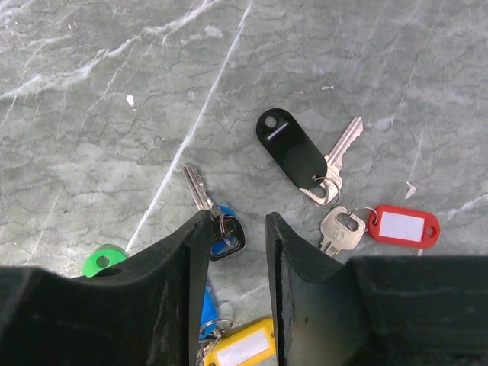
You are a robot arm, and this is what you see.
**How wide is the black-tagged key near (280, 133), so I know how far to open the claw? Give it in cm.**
2.1

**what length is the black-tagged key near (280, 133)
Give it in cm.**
4.9

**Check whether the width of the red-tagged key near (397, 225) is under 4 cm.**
Yes

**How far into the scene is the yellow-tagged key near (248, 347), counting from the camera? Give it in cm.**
16.8

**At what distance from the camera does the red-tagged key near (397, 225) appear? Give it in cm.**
17.4

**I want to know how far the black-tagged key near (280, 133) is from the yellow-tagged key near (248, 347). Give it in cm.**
12.0

